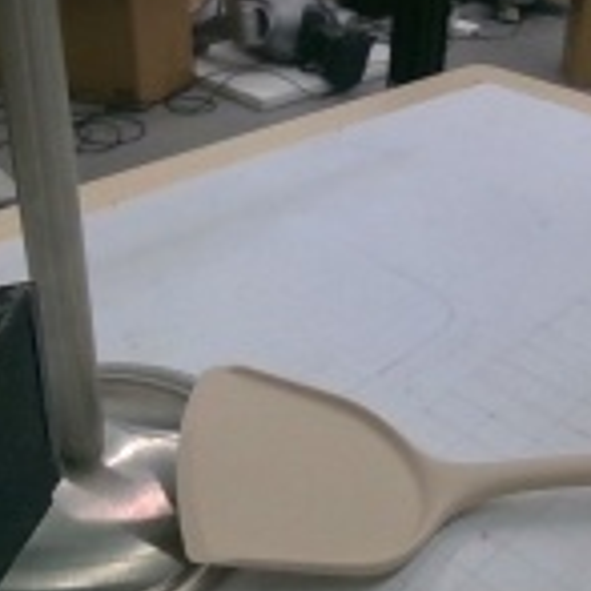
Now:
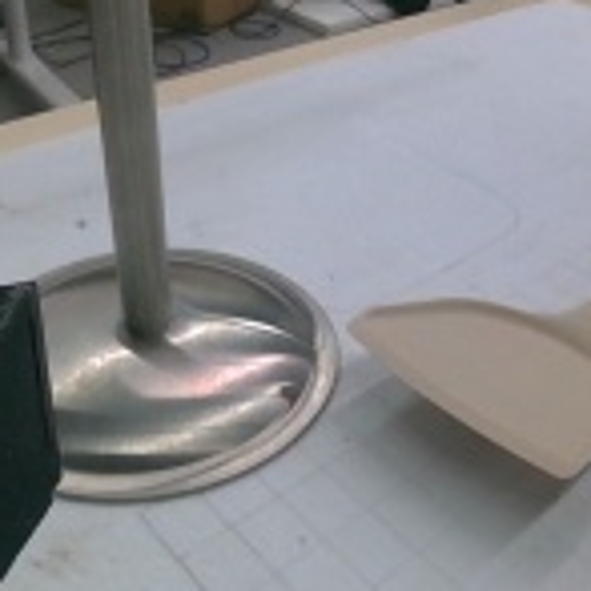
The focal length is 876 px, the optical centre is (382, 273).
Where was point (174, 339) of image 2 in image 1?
[109, 461]
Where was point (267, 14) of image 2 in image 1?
[202, 89]
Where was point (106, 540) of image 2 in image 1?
out of view
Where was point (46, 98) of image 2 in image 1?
out of view
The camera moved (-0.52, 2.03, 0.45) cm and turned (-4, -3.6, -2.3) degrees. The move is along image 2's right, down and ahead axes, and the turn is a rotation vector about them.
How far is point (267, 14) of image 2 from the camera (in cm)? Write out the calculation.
In image 1: (202, 89)
Lens distortion: small
Corrected for the turn = (202, 89) rotated by (4, 3.6, 2.3) degrees = (265, 20)
Shift in y = 20 - 14 = 6 px, too small to triangulate
Depth ≈ 245.9 cm
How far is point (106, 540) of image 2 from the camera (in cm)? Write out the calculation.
In image 1: out of view, so can't triangulate
Depth ≈ 27.8 cm
